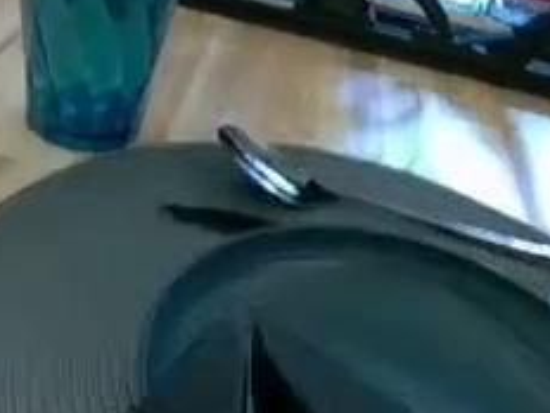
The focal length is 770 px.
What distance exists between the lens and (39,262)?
331 millimetres

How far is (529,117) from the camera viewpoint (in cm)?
61.2

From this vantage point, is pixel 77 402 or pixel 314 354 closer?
pixel 314 354

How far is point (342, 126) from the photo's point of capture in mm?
521

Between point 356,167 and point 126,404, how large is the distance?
0.24m

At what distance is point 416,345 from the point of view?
34.9 centimetres

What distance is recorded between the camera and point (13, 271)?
32.1 centimetres

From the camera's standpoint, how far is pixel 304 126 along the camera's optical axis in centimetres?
50.8

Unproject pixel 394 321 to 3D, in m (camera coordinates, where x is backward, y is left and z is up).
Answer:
(-0.352, -0.052, -0.052)

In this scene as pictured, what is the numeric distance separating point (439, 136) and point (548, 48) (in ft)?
0.51

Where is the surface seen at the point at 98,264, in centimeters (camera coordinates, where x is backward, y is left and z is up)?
(-34.1, 8.1, -2.6)

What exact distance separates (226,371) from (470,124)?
0.52 meters

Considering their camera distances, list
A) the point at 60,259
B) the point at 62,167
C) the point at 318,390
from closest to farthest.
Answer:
1. the point at 318,390
2. the point at 60,259
3. the point at 62,167

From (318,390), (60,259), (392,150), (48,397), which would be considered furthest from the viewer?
(392,150)

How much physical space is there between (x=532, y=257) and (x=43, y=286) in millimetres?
263

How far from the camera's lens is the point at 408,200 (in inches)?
18.02

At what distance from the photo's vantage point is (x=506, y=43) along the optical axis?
645 mm

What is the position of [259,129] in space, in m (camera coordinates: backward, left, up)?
(-0.492, 0.011, 0.049)

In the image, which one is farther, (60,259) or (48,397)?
(60,259)

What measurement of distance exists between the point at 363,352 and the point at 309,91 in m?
0.26

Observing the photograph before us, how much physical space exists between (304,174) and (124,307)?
15.9cm

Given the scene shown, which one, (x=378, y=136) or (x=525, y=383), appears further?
(x=378, y=136)

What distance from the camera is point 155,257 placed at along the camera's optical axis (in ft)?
1.17
